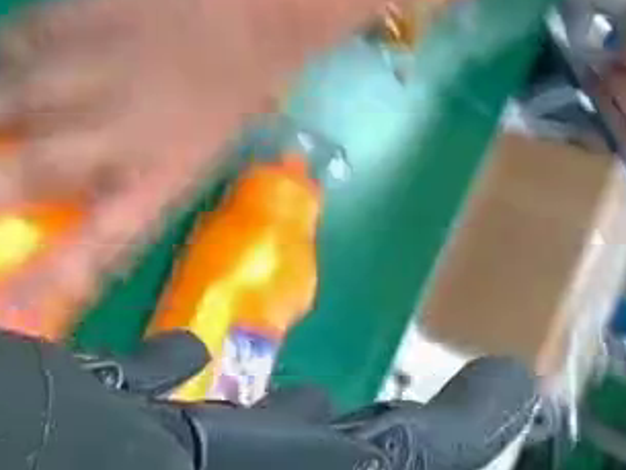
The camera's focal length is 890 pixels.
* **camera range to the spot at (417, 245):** 77.3 centimeters
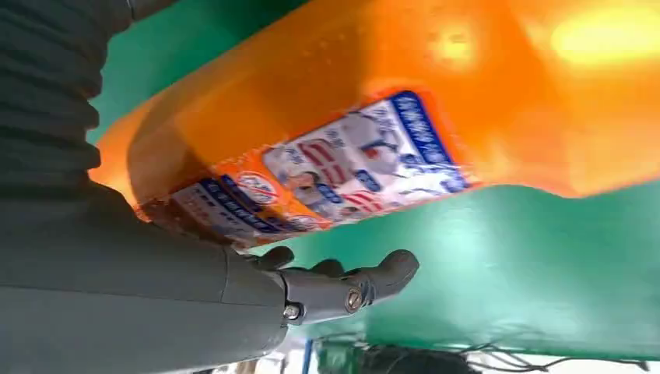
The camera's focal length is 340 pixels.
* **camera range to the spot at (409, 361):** 76.1 centimeters
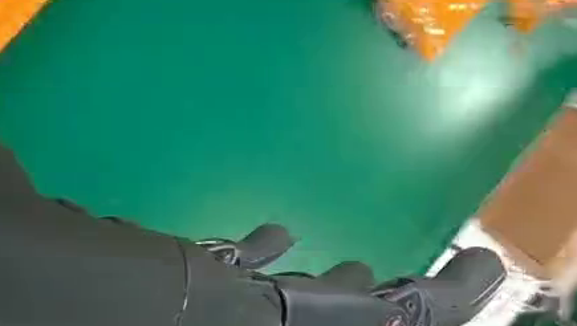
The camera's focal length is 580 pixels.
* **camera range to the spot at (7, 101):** 30.2 centimeters
